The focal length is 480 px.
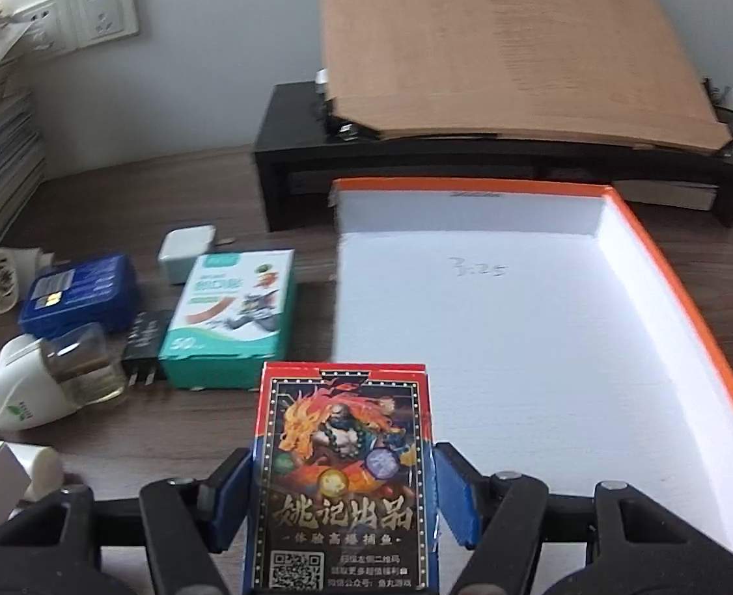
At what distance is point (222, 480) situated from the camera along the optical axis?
0.342 feet

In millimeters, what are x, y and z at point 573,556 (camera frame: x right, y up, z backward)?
(101, -120, -191)

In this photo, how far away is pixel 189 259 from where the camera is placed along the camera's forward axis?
0.34 m

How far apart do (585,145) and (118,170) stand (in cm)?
52.6

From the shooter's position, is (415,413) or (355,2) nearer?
(415,413)

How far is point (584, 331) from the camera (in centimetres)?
30.5

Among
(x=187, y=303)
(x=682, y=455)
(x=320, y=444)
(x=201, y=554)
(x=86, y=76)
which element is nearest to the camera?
(x=201, y=554)

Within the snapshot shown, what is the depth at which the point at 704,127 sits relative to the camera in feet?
1.17

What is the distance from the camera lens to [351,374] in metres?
0.15

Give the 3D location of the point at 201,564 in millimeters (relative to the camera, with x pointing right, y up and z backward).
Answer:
(-24, -39, -60)

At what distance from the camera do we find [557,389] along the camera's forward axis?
269 mm

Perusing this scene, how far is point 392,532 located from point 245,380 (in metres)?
0.17

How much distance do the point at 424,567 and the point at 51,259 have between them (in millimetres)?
385

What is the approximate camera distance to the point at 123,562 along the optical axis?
0.635 feet

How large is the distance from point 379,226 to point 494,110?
0.433 ft

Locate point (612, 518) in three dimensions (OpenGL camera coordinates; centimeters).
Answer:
(4.5, -3.8, -7.2)

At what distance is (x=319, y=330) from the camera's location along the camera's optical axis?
1.033 ft

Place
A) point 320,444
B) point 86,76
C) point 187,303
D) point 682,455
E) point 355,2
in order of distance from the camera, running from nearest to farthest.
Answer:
1. point 320,444
2. point 682,455
3. point 187,303
4. point 355,2
5. point 86,76

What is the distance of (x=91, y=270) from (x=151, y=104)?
30.0 cm

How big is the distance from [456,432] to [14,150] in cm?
57.5

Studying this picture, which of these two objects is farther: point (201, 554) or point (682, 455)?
point (682, 455)

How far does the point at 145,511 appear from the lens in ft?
0.25

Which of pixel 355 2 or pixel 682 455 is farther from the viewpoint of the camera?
pixel 355 2
